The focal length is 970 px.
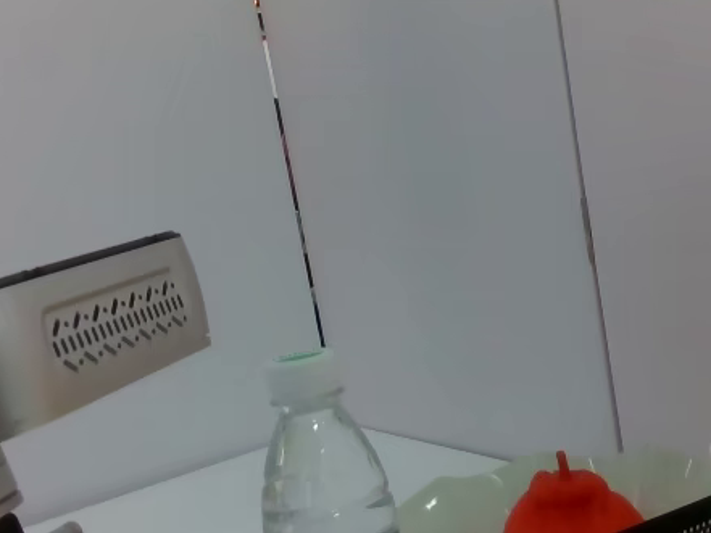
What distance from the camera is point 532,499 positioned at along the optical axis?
525 mm

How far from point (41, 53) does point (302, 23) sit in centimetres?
23.0

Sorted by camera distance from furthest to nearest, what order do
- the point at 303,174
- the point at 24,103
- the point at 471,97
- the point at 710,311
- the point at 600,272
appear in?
1. the point at 303,174
2. the point at 24,103
3. the point at 471,97
4. the point at 600,272
5. the point at 710,311

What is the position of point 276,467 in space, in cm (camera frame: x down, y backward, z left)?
(8.8, -42.7, 3.4)

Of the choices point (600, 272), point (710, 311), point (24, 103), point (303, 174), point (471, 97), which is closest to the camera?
point (710, 311)

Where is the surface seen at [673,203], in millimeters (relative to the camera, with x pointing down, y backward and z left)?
(-39, -593, -195)

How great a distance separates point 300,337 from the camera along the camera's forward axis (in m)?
1.01

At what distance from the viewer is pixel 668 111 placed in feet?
1.91

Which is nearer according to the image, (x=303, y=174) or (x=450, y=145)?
(x=450, y=145)

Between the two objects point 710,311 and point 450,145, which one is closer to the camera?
point 710,311

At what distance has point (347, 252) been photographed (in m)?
0.94

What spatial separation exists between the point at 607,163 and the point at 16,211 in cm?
51.9

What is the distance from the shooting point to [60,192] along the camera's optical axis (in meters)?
0.89

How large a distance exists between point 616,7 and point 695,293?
0.18 metres

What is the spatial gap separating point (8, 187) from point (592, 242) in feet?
1.68

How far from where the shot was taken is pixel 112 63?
91.2 centimetres

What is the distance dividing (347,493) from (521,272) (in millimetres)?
349

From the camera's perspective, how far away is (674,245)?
1.964ft

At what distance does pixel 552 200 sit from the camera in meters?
0.68

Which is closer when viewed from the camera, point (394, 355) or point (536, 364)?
point (536, 364)

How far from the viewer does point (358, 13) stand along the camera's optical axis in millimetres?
835

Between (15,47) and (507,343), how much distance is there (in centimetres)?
49.3

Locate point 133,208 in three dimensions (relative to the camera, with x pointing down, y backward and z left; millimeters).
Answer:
(-53, -924, 205)
